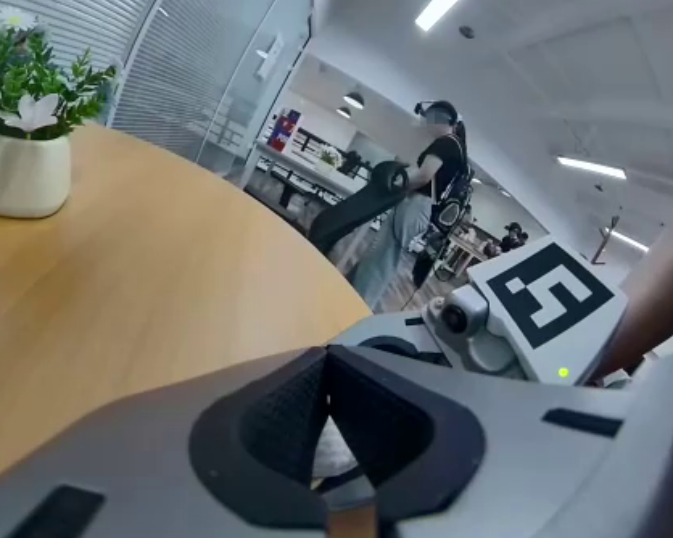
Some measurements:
**Question:** does the spot at 181,58 sit further than 500 millimetres away from the lens
Write 1 for yes and 0 for no.
**Answer:** 1

**Question:** What's the spatial distance between the spot at 499,165 and the spot at 124,374, in mm?
**Answer:** 4831 millimetres

**Question:** What's the distance from my viewpoint to the spot at 276,66, in mm?
**Answer:** Close to 2080 millimetres.

**Question:** From the spot at 285,358, how far is the spot at 276,66, in mm?
**Answer:** Estimated: 3094 millimetres.

**Question:** Tell me the distance from the viewpoint to the spot at 124,374. Measure in mm.
**Answer:** Maybe 125 millimetres.

**Question:** How far does the spot at 478,350 lie from the point of view of this shot, in mm?
**Answer:** Estimated at 130 millimetres.

**Question:** Please estimate how far the spot at 427,234 lies from the spot at 181,58. Measure in mm.
**Answer:** It's about 1758 millimetres.

